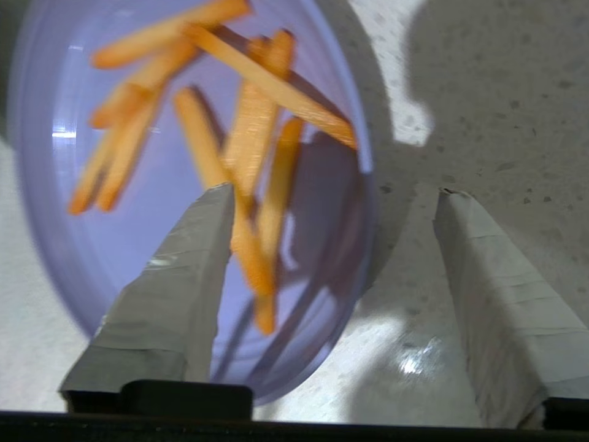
Q: From the viewpoint of this shot, is the spot at (350, 370) under 40cm away? Yes or no?
A: Yes
Q: Please compute the straight-line distance between the spot at (194, 32) and the spot at (345, 212). Answer in centimetres. Digits only.
A: 9.7
Q: Give the 3D distance separating the spot at (500, 31) and the spot at (502, 175). Answer in centimetres. Digits only.
A: 4.5
Q: What is the distance between the camera and the spot at (194, 32) in centimetres? Digits only.
A: 16.4
Q: Camera-to-spot at (345, 212) range in centimetres? Digits only.
A: 15.2
Q: Check whether the distance from the camera to the spot at (502, 175) exceeds 20cm. Yes or no?
A: No
Q: From the camera, how far is the spot at (449, 169) in centimetres? Digits only.
A: 13.6
Q: Along the viewing direction, how far away is the spot at (565, 274) in centimetres? Digits only.
A: 12.5
